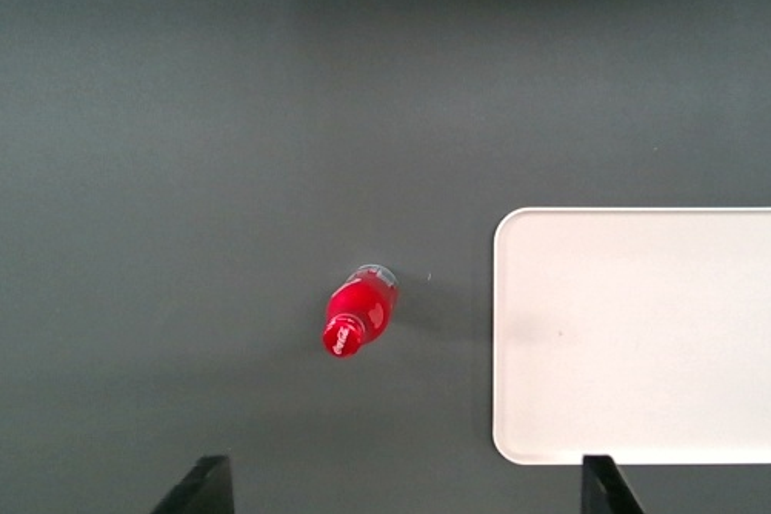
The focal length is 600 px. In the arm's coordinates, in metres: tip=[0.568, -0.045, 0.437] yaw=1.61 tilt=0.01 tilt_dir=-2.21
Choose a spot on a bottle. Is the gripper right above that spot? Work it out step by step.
Bottle: at (360, 307)
Going straight down, the gripper lands at: (433, 260)
Offset right in the image ≈ -0.054 m
Offset up in the image ≈ -0.018 m
Image right, in the arm's axes = (cos(yaw), sin(yaw)) = (cos(1.61), sin(1.61)) = (-0.039, 0.999)
Image up, in the arm's axes = (-sin(yaw), cos(yaw)) = (-0.999, -0.039)
Move = offset right × image right + offset up × image up = -0.054 × (-0.039, 0.999) + (-0.018) × (-0.999, -0.039) = (0.020, -0.053) m
Goal = tip + move = (0.568, -0.045) + (0.020, -0.053) = (0.588, -0.098) m
Distance to move = √(0.020² + (-0.053)²) = 0.057 m
Lined up (within 0.02 m)? 0.057 ≥ 0.02, so no
